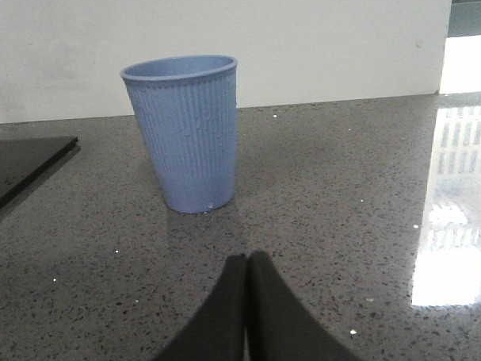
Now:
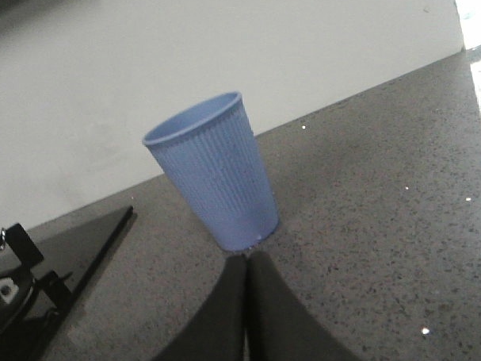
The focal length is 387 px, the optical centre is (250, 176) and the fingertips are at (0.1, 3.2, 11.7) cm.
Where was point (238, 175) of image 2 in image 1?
[211, 140]
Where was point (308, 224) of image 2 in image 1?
[262, 207]
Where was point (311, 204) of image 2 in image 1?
[268, 189]
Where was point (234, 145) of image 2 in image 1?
[217, 109]
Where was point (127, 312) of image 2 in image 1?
[51, 241]
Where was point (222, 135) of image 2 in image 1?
[208, 95]
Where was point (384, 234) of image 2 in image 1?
[333, 236]
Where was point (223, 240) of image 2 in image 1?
[174, 198]
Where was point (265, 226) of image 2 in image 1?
[219, 197]
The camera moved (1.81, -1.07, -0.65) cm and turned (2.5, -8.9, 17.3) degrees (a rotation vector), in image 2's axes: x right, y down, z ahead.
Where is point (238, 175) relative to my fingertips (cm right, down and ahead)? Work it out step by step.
Match in image 1: (211, 140)
Lens distortion: small
Corrected for the turn = (211, 140) rotated by (-2.5, 8.9, -17.3) degrees = (264, 161)
Parallax in x = 264 - 238 = 26 px
Pixels from centre = 264 - 250 = 14 px
Depth = (focal length * move right - pixels from centre * move ahead) / parallax = (387 * 1.81 - 14 * (-0.65)) / 26 = (700.47 - (-9.1)) / 26 = 709.57 / 26 = 27.3 cm
Right of the camera = (x - centre x) * depth / focal length = (238 - 250) * 27.3 / 387 = -0.8 cm
Down from the camera = (y - centre y) * depth / focal length = (175 - 176) * 27.3 / 387 = -0.1 cm
Offset = (right, down, depth) - fingertips = (-0.8, -0.1, 27.3) - (0.1, 3.2, 11.7) = (-0.9, -3.3, 15.6) cm
Would the fingertips close on that exact spot? no
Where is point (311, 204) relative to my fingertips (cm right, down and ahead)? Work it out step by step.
Match in image 1: (268, 189)
Lens distortion: small
Corrected for the turn = (268, 189) rotated by (-2.5, 8.9, -17.3) degrees = (334, 191)
Parallax in x = 334 - 311 = 23 px
Pixels from centre = 334 - 250 = 84 px
Depth = (focal length * move right - pixels from centre * move ahead) / parallax = (387 * 1.81 - 84 * (-0.65)) / 23 = (700.47 - (-54.6)) / 23 = 755.07 / 23 = 32.8 cm
Right of the camera = (x - centre x) * depth / focal length = (311 - 250) * 32.8 / 387 = 5.2 cm
Down from the camera = (y - centre y) * depth / focal length = (204 - 176) * 32.8 / 387 = 2.4 cm
Offset = (right, down, depth) - fingertips = (5.2, 2.4, 32.8) - (0.1, 3.2, 11.7) = (5.1, -0.8, 21.1) cm
Would the fingertips close on that exact spot? no
